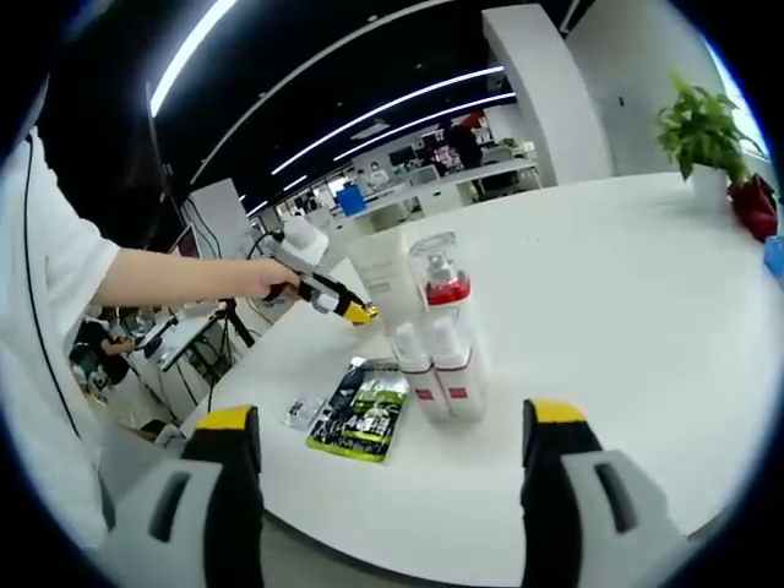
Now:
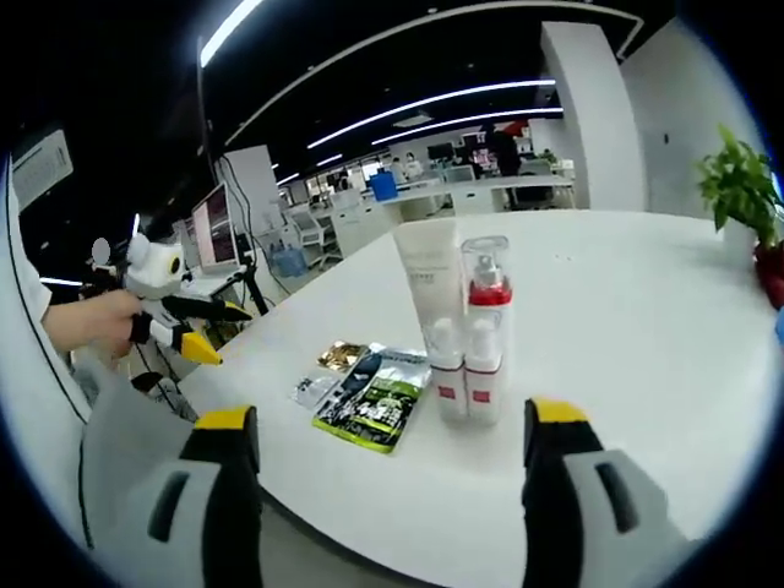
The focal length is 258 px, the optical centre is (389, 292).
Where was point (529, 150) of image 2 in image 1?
[489, 139]
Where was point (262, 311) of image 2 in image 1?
[249, 343]
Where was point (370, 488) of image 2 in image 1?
[369, 497]
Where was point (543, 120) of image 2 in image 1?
[498, 107]
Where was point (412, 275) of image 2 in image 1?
[370, 286]
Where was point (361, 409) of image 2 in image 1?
[351, 424]
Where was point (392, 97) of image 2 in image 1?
[346, 110]
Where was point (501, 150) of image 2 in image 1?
[461, 144]
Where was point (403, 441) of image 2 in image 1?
[394, 448]
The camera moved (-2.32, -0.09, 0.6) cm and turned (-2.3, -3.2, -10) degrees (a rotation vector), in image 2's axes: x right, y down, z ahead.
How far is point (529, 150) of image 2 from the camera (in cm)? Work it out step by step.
Same point in image 1: (489, 139)
Lens distortion: too large to triangulate
Estimated depth ≈ 431.0 cm
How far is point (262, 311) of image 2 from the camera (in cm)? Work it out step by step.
Same point in image 1: (249, 343)
Lens distortion: too large to triangulate
Estimated depth ≈ 80.7 cm
